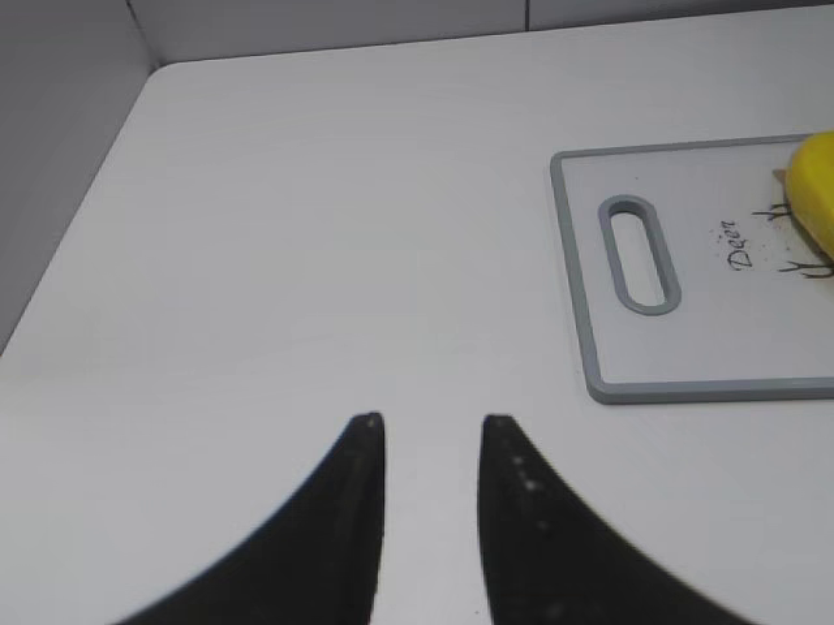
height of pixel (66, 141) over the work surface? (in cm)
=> 4.3
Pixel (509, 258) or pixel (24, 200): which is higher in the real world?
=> pixel (24, 200)
